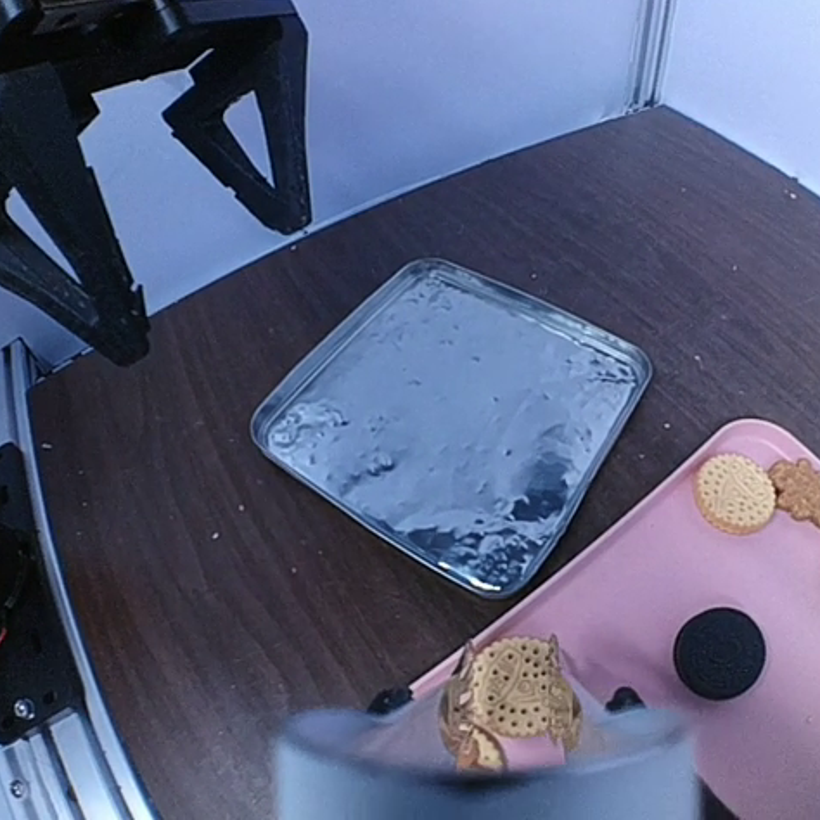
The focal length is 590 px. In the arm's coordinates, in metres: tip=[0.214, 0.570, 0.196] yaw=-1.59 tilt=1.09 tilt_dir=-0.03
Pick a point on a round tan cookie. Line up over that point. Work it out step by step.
Round tan cookie: pixel (518, 685)
Where the gripper would land: (503, 766)
Error right in the image ≈ 0.007 m
Error up in the image ≈ 0.037 m
Image right, in the arm's axes = (cos(yaw), sin(yaw)) = (cos(-1.59), sin(-1.59)) = (-0.019, -1.000)
Image up, in the arm's axes = (-sin(yaw), cos(yaw)) = (1.000, -0.019)
Move = error right · image right + error up · image up = 0.007 · (-0.019, -1.000) + 0.037 · (1.000, -0.019) = (0.037, -0.008) m
Target = tip + move = (0.214, 0.570) + (0.037, -0.008) = (0.251, 0.562) m
Distance to move = √(0.037² + (-0.008)²) = 0.038 m
Lined up already (within 0.02 m)? 0.038 ≥ 0.02, so no
